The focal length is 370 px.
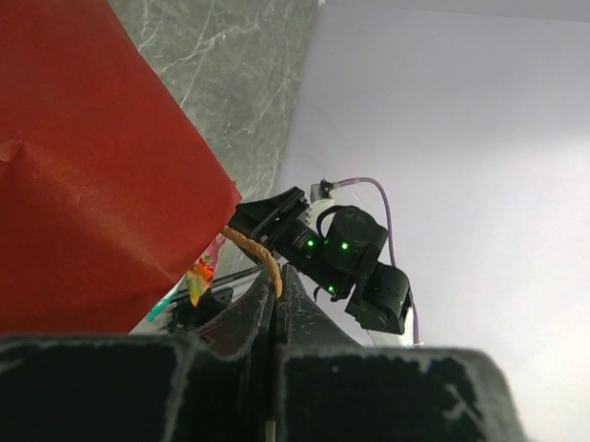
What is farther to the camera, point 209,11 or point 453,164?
point 453,164

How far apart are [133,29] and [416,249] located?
0.718 m

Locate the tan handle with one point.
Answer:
[269,257]

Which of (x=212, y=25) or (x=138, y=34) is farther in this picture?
(x=212, y=25)

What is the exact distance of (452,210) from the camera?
0.853m

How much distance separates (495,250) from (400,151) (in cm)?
30.8

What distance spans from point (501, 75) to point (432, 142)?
19.8 centimetres

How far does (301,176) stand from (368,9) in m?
0.442

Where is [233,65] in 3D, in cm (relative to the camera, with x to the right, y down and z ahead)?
(-11.0, -27.6, 66.1)

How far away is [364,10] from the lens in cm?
91.5

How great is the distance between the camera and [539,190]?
782 millimetres

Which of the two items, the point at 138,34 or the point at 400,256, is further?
the point at 400,256

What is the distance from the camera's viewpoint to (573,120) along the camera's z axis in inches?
29.82

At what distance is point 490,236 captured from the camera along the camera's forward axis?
0.824 metres

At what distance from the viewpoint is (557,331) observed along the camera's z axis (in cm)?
78.2

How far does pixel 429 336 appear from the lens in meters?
0.895

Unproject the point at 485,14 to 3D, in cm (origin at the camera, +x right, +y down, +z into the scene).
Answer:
(41.9, -45.3, 81.2)

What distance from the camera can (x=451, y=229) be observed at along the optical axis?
2.807 ft
